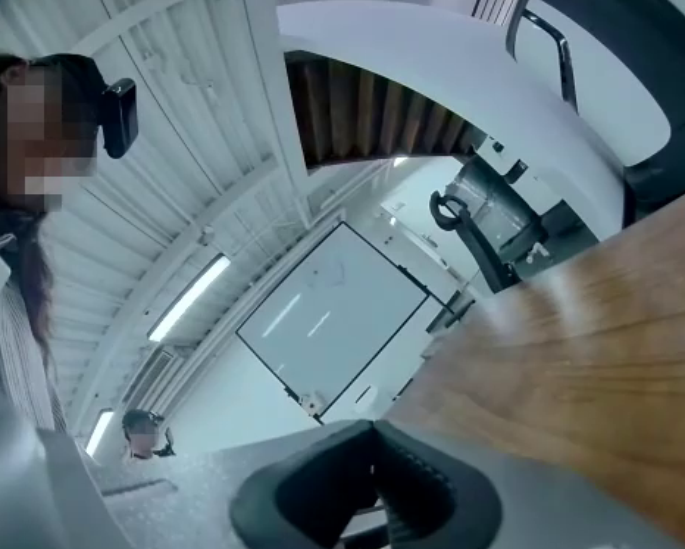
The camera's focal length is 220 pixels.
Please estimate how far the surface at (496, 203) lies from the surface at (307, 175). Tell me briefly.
About 1.99 metres, straight-line.
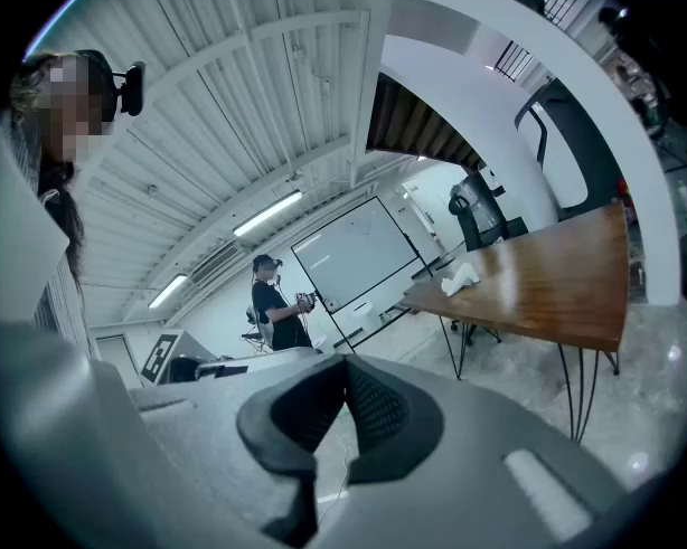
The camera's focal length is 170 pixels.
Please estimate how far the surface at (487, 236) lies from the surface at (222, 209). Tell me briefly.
About 3.85 metres, straight-line.
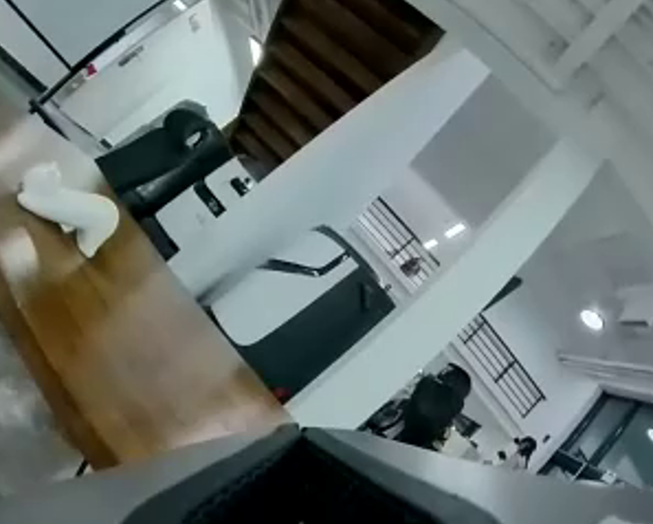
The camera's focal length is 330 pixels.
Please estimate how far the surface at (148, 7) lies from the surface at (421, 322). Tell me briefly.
About 1.90 metres, straight-line.
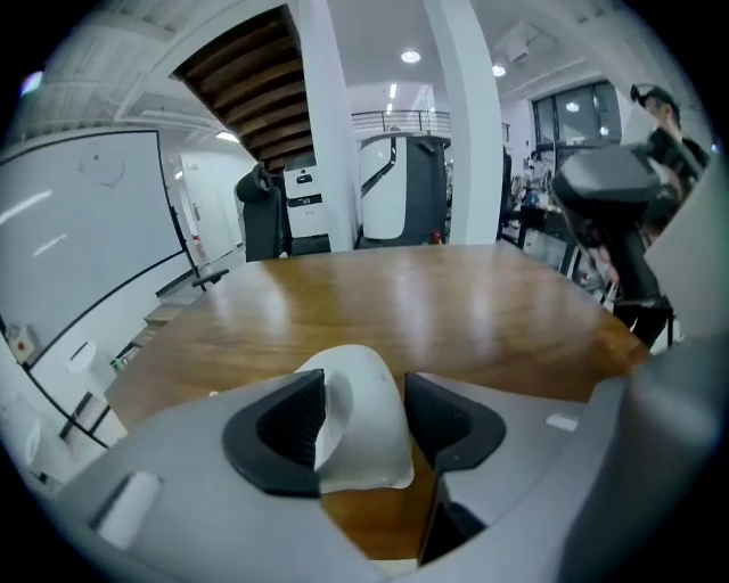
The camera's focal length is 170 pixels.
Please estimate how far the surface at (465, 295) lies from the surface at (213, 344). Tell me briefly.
About 0.44 metres, straight-line.
